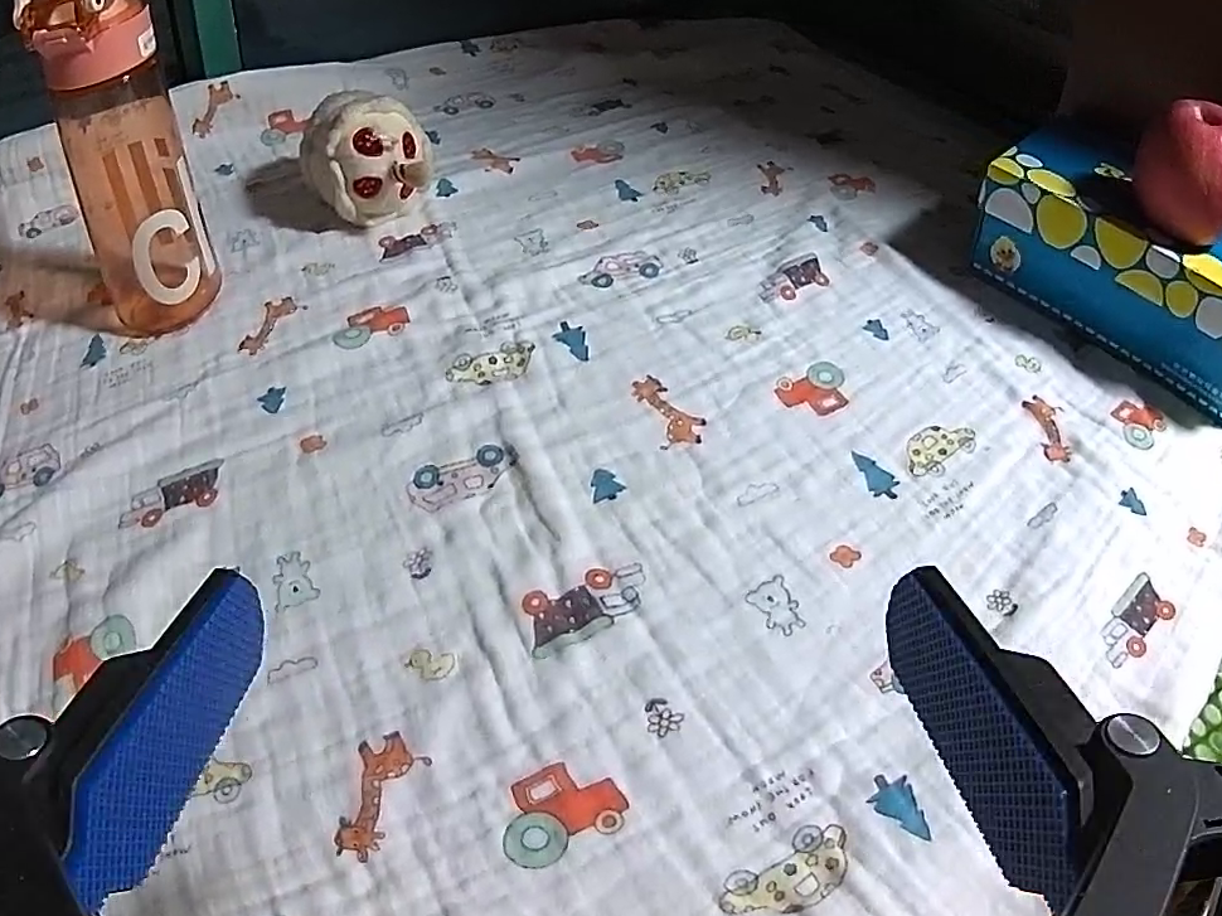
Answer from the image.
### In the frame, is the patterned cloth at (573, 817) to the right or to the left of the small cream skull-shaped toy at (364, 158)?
Right

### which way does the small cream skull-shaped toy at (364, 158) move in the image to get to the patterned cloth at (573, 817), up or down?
Down

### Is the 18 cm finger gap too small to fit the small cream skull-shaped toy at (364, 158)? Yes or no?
No

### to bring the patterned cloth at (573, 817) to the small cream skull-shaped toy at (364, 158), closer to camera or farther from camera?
Farther

